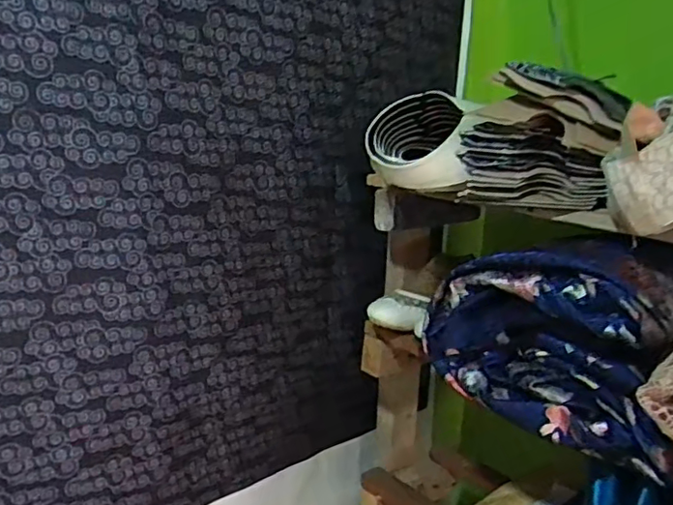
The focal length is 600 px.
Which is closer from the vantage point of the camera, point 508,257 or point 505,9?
point 508,257

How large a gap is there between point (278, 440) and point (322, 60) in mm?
553

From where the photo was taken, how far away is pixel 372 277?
930mm

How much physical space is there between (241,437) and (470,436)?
44.6 centimetres

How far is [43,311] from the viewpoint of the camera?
0.636m

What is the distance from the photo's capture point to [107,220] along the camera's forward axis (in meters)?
0.653

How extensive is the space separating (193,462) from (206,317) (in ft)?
0.658

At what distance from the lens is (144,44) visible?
64.3 cm

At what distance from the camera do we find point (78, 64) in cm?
60.7

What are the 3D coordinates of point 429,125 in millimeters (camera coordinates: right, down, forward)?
(121, -165, 782)

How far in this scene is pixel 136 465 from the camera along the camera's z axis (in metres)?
0.736

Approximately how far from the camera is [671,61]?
725 millimetres

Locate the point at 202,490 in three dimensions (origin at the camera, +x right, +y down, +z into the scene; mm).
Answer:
(-183, 325, 822)

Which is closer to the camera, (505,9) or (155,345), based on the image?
(155,345)

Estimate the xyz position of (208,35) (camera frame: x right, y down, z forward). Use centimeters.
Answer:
(-14.9, -25.2, 70.0)

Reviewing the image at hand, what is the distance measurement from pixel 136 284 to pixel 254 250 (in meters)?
0.176

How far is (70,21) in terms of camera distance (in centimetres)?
59.4

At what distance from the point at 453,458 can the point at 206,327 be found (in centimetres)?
47.6

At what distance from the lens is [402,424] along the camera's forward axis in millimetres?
958

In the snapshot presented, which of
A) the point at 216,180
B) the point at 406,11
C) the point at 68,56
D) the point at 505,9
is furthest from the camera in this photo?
the point at 505,9

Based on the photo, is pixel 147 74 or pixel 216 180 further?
pixel 216 180

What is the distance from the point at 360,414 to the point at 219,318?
323mm

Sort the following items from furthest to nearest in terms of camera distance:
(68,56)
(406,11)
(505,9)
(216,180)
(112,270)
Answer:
1. (505,9)
2. (406,11)
3. (216,180)
4. (112,270)
5. (68,56)
